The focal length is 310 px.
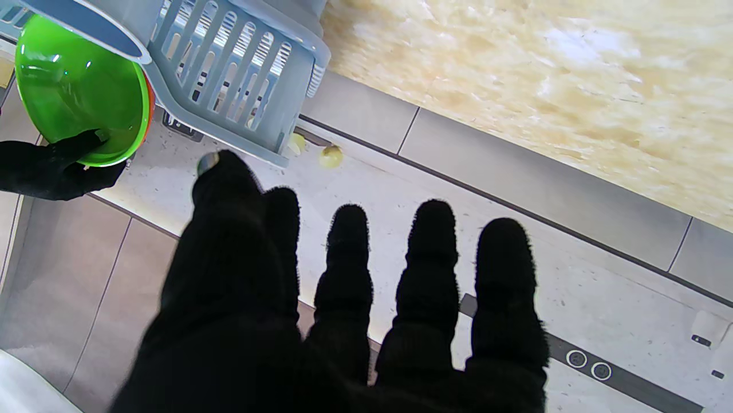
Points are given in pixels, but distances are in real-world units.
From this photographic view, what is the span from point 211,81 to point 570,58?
13.20 inches

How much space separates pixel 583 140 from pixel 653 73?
0.172 meters

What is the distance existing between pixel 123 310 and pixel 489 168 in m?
0.814

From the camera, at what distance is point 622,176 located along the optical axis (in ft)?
1.474

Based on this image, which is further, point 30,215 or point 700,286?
point 30,215

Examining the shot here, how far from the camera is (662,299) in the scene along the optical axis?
0.516 metres

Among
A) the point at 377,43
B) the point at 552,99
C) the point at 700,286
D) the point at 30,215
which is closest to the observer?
the point at 552,99

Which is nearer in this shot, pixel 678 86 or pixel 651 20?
pixel 651 20

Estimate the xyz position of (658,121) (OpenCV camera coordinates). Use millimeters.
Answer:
(298, -88, 296)

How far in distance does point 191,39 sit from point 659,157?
528 mm

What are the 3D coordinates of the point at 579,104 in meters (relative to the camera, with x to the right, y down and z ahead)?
(0.245, -0.116, 0.329)

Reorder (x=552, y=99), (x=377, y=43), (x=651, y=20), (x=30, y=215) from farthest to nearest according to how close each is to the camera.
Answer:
(x=30, y=215)
(x=377, y=43)
(x=552, y=99)
(x=651, y=20)

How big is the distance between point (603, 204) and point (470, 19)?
0.433 m

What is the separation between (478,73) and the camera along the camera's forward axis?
1.190ft

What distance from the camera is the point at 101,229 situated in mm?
676

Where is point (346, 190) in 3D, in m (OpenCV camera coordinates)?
(-0.004, -0.044, 0.588)

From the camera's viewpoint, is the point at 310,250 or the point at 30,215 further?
the point at 30,215

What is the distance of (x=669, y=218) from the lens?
50.9cm

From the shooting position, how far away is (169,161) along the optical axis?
2.104ft

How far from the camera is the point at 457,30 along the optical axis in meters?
0.306

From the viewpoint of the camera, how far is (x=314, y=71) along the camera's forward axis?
0.382 metres

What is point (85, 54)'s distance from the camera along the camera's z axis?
0.394 metres

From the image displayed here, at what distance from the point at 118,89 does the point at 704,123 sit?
0.636 metres
